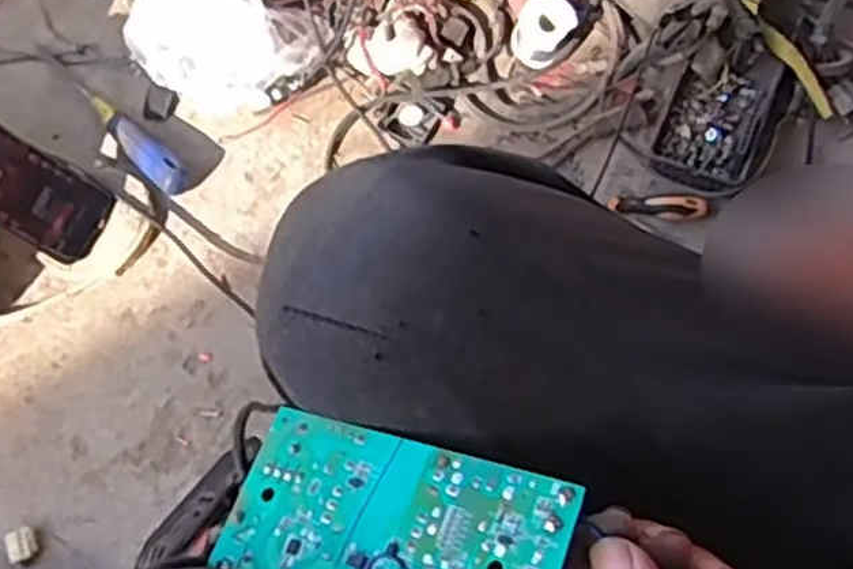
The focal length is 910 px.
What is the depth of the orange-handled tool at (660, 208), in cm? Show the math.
Edges: (608, 206), (713, 206)
True size across the view ≈ 9.6 cm
Apparent size = 713 − 608 = 105 px
Distance = focal length × true size ÷ apparent size = 910 × 9.6 ÷ 105 = 83.2 cm
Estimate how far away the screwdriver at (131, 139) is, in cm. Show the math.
Edges: (89, 101), (186, 179)
True size across the view ≈ 12.0 cm
Apparent size = √((186 − 89)² + (179 − 101)²) = 124 px
Distance = focal length × true size ÷ apparent size = 910 × 12.0 ÷ 124 = 88.1 cm
